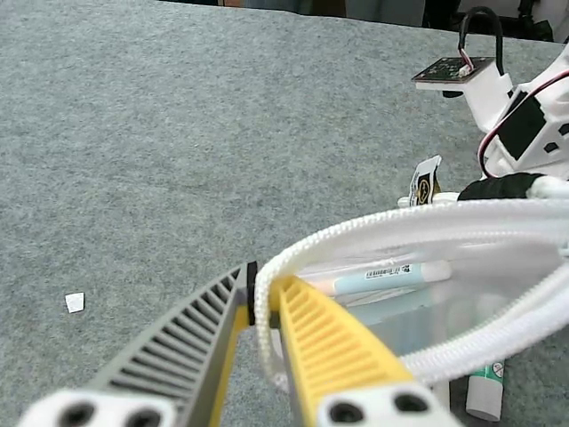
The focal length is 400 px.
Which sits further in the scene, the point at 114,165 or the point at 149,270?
the point at 114,165

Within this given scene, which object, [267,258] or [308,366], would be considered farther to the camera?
[267,258]

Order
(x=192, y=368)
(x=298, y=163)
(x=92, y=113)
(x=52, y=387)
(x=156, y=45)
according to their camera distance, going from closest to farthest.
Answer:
1. (x=192, y=368)
2. (x=52, y=387)
3. (x=298, y=163)
4. (x=92, y=113)
5. (x=156, y=45)

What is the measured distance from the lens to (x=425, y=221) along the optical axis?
0.13 meters

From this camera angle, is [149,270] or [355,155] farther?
[355,155]

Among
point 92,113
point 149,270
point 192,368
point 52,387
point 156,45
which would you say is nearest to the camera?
point 192,368

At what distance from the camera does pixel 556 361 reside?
0.936 feet

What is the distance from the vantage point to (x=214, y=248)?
1.104ft

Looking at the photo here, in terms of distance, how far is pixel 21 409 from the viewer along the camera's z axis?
27.3 cm

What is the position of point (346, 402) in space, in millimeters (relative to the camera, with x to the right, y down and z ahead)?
(13, 37, 76)

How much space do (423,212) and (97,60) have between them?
457mm

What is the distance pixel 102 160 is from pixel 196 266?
0.494 ft

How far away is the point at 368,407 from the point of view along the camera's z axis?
0.07m

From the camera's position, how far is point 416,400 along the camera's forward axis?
0.08 meters

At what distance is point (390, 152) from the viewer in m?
0.39

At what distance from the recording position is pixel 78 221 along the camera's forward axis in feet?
1.16

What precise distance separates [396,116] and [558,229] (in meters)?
0.30

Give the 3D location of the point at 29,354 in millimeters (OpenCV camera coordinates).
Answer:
(-178, 106, 293)

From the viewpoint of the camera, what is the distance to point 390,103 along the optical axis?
1.405 ft

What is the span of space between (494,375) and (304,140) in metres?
0.25

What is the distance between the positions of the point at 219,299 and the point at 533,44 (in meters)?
0.53

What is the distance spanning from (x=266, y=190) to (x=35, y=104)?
27.4 cm

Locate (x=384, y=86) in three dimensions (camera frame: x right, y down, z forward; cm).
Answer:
(11.9, -13.3, 44.3)
